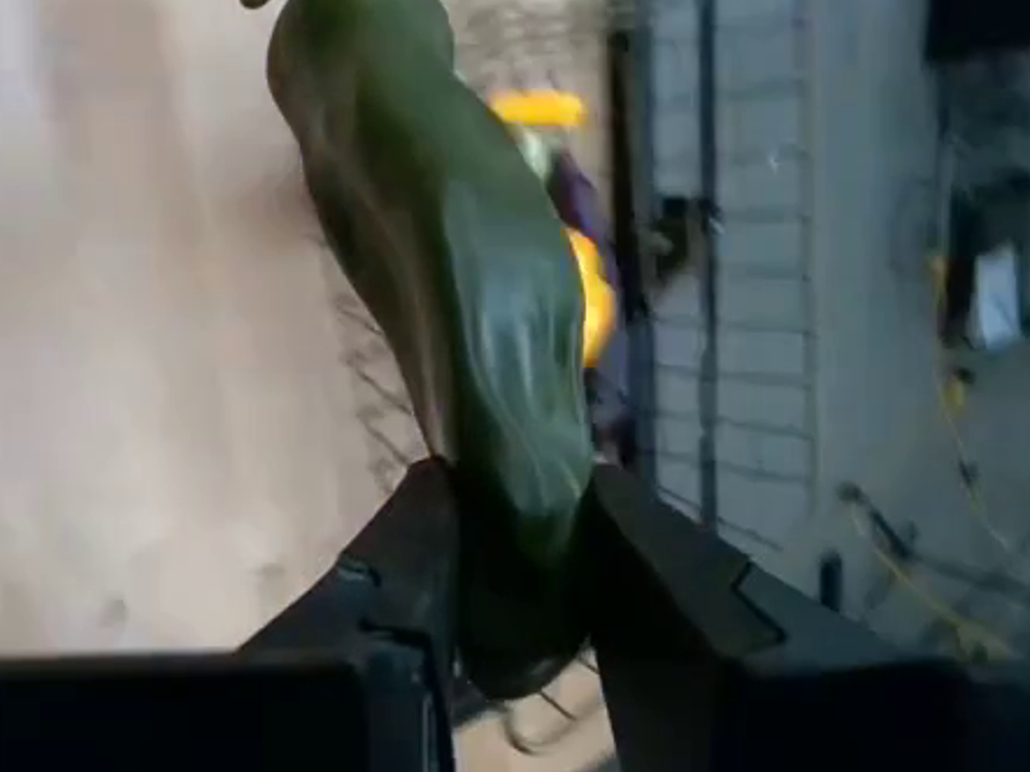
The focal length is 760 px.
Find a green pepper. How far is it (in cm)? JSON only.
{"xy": [445, 240], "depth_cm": 10.0}
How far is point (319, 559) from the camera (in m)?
0.362
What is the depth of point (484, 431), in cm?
9.5
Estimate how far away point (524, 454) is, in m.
0.094
